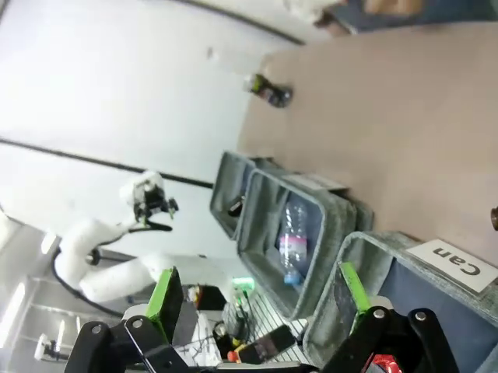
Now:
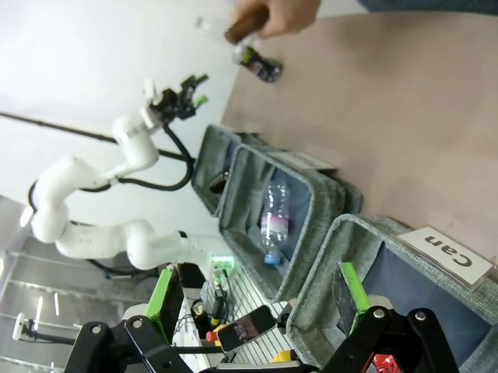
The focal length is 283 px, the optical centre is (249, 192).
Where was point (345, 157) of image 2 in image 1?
[356, 176]
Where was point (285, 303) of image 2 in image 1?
[304, 321]
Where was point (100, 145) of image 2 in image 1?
[120, 174]
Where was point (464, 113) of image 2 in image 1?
[466, 124]
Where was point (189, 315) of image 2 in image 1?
[211, 336]
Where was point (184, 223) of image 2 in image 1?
[204, 246]
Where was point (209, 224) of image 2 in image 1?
[228, 247]
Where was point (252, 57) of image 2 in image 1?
[262, 84]
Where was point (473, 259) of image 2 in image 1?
[481, 268]
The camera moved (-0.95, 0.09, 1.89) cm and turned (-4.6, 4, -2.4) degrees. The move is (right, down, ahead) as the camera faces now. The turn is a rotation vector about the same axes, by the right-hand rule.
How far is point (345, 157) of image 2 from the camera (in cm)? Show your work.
Match in image 1: (356, 176)
Lens distortion: too large to triangulate
Depth by eye ≈ 47.9 cm
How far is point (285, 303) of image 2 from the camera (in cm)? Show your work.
Match in image 1: (304, 321)
Lens distortion: too large to triangulate
Depth by eye ≈ 76.0 cm
